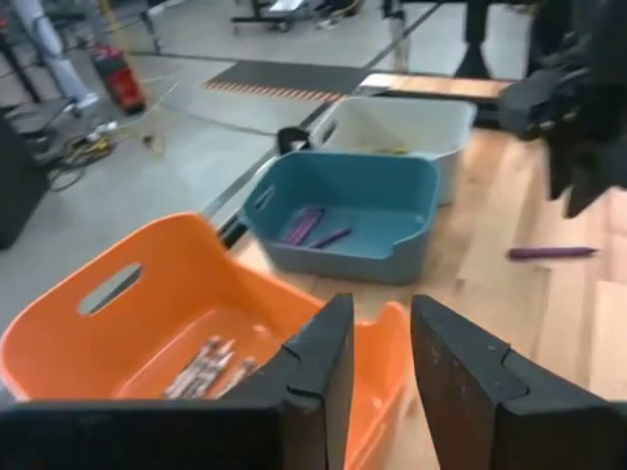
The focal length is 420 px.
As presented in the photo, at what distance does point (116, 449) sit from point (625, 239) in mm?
536

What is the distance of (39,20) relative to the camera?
284.2cm

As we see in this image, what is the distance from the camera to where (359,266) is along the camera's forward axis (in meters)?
0.430

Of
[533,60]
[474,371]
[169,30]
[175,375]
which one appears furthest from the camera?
[169,30]

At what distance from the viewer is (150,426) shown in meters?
0.036

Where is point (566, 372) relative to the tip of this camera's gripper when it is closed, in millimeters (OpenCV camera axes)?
(196, 97, 232)

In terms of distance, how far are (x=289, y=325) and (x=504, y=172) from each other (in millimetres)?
369

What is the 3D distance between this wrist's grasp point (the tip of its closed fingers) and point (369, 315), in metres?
0.323

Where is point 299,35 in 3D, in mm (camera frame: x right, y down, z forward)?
(-118, -1801, 3847)

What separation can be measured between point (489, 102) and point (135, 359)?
0.630 m

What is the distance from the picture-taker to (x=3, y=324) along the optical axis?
1753mm

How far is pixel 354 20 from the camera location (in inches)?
154.77

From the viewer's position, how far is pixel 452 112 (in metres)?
0.562

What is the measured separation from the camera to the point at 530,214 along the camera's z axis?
0.490 metres

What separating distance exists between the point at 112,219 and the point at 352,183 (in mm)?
1961

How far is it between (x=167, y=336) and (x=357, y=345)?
20.6 centimetres

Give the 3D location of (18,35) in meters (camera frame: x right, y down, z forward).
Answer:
(-2.144, -1.455, 3.242)

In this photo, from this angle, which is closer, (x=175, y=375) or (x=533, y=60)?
(x=175, y=375)

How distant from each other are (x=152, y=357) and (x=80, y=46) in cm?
413.5

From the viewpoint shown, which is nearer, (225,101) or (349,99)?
(349,99)

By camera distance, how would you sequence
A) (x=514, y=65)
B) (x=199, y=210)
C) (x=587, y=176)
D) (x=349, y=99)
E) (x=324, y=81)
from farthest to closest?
(x=324, y=81)
(x=514, y=65)
(x=199, y=210)
(x=349, y=99)
(x=587, y=176)

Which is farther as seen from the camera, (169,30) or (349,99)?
(169,30)

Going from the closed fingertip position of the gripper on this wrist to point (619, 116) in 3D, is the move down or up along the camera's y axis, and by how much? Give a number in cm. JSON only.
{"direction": "up", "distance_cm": 11.1}

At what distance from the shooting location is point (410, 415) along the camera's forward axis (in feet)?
1.112

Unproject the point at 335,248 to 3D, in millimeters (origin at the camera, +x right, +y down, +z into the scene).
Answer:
(26, 16, 502)

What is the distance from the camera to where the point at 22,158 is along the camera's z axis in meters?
2.337

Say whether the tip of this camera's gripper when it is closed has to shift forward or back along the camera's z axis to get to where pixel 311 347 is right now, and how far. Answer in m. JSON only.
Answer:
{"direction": "back", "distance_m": 0.034}
